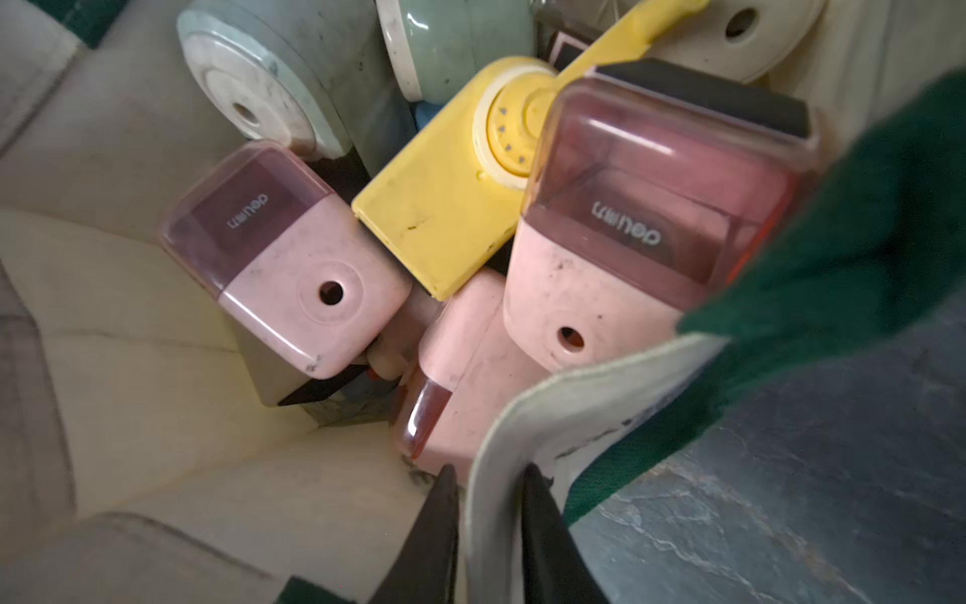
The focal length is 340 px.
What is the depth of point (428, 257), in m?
0.116
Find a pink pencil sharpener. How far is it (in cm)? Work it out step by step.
Pixel: (269, 240)
Opposite edges: (207, 177), (370, 342)
Size in the image = √((370 - 207)² + (342 - 177)²) = 232 px
True size ≈ 7.8 cm
Depth = focal length · true size / size in the image = 340 · 7.8 / 232 = 11.4 cm
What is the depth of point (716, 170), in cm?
6.6
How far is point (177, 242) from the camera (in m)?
0.115
